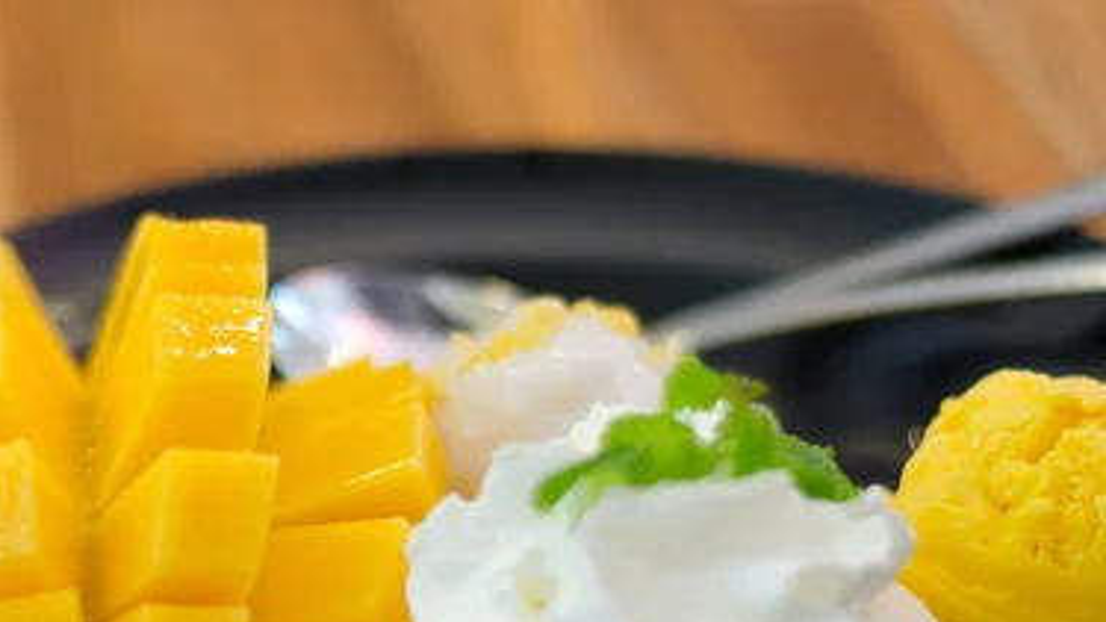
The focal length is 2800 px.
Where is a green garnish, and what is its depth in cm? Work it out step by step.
Location: (694, 452)
Edge pixels: (541, 484), (833, 452)
Apparent size = sqrt((833 - 541)**2 + (484 - 452)**2) = 294 px
True size ~ 3.4 cm
Distance = focal length * true size / apparent size = 2800 * 3.4 / 294 = 32.4 cm
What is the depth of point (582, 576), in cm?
31.4
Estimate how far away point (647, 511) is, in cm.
31.7
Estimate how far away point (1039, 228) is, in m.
0.418
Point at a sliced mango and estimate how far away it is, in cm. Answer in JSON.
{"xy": [116, 582], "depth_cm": 34.1}
